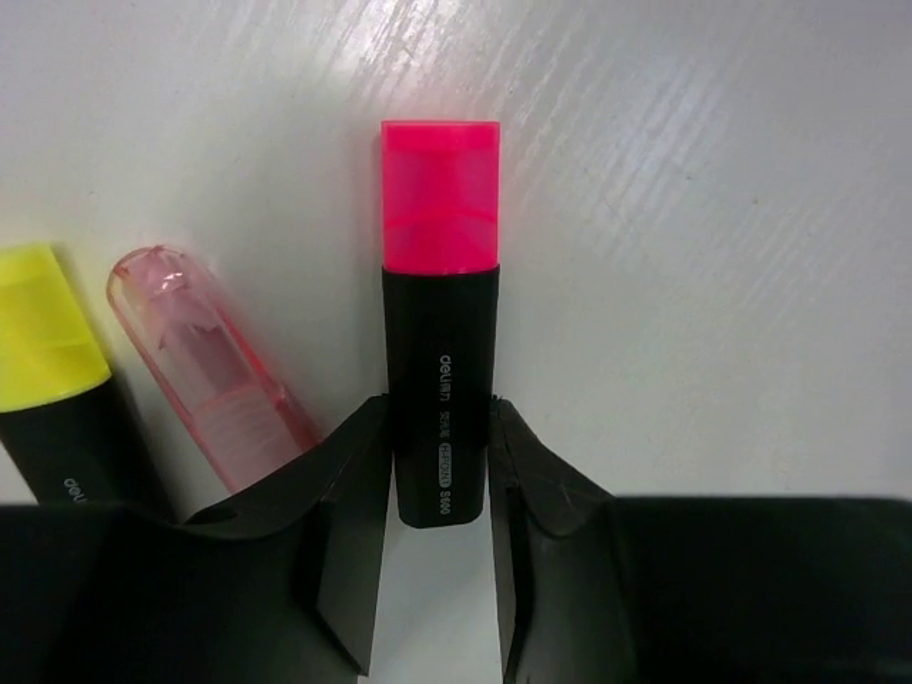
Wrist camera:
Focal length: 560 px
Listing the pink stub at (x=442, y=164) and the yellow cap at (x=52, y=359) by position from left to right, someone accidentally reversed the order. Which ended up first, the yellow cap at (x=52, y=359) or the pink stub?
the pink stub
Which side of the pink stub, left or right in the camera view, faces away from the yellow cap at (x=52, y=359)?
right
If pixel rows were numbered from the bottom of the photo upward, which of the pink stub or the yellow cap at (x=52, y=359) would sit on a lower-numbered row?
the yellow cap
